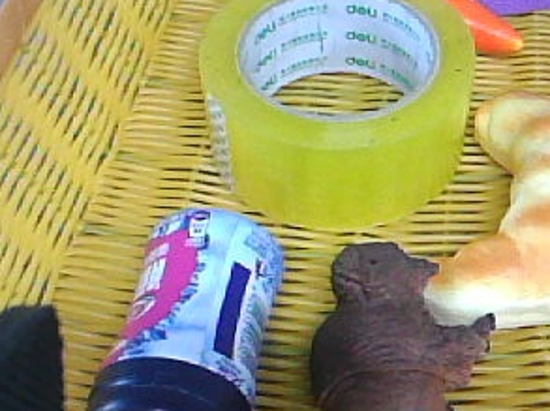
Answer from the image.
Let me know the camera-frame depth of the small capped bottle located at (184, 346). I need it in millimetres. 274 mm.
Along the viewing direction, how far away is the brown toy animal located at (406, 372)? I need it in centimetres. 29.0 cm.
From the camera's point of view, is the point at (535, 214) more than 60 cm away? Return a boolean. False
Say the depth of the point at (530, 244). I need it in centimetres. 31.2 cm.
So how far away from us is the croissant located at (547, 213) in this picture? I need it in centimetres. 31.5 cm.
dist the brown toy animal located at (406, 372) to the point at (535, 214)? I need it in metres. 0.075 m.
